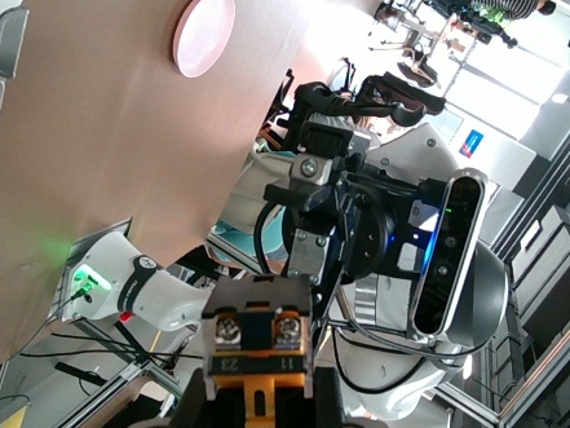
pixel 182,154 camera range	1243 mm.
pixel 232,391 distance to camera	136 mm.
pixel 251,17 → pixel 182,154 length	366 mm.
pixel 222,167 depth value	1553 mm.
pixel 251,17 z distance from camera	1167 mm.
